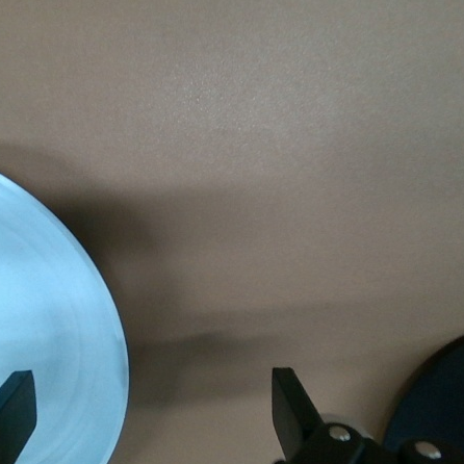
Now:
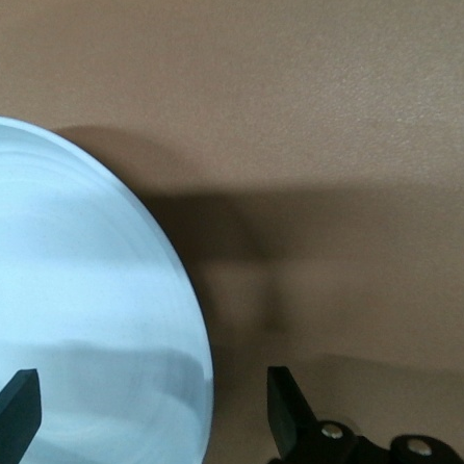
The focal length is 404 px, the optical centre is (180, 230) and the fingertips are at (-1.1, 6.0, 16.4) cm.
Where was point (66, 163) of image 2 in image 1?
out of view
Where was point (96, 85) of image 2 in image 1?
out of view
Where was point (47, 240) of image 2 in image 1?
out of view
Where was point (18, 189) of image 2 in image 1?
out of view
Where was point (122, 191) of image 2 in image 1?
[22, 200]
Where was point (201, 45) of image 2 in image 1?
[80, 69]
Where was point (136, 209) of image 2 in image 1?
[42, 213]
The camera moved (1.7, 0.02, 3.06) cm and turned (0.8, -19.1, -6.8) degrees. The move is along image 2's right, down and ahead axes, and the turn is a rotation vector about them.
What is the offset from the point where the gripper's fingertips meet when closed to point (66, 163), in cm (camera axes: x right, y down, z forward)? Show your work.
Same point in image 1: out of view, so can't triangulate
Depth by eye ≈ 17.6 cm
Right of the camera = (x − centre x) × depth ÷ focal length = (66 − 180) × 17.6 ÷ 404 = -5.0 cm
Down from the camera = (y − centre y) × depth ÷ focal length = (163 − 230) × 17.6 ÷ 404 = -2.9 cm
From the fingertips = (right, down, depth) − fingertips = (-5.0, -2.9, 17.6) − (-1.1, 6.0, 16.4) = (-3.9, -8.9, 1.2) cm
Between the fingers? no
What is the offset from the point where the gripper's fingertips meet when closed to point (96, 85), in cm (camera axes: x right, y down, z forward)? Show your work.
Same point in image 1: out of view, so can't triangulate
Depth by eye ≈ 17.4 cm
Right of the camera = (x − centre x) × depth ÷ focal length = (96 − 180) × 17.4 ÷ 404 = -3.6 cm
Down from the camera = (y − centre y) × depth ÷ focal length = (85 − 230) × 17.4 ÷ 404 = -6.2 cm
From the fingertips = (right, down, depth) − fingertips = (-3.6, -6.2, 17.4) − (-1.1, 6.0, 16.4) = (-2.5, -12.2, 1.0) cm
Between the fingers? no
